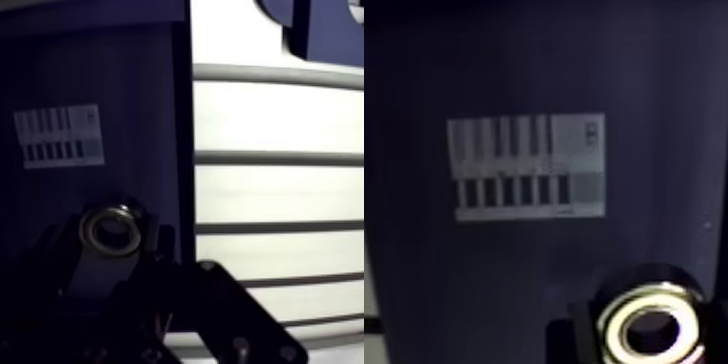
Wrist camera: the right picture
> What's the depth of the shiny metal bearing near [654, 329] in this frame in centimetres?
18.2 cm
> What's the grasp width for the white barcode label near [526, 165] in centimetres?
3.5 cm
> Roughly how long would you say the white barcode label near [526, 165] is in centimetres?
5.1 cm
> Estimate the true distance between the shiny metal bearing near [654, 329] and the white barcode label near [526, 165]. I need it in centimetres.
6.6 cm
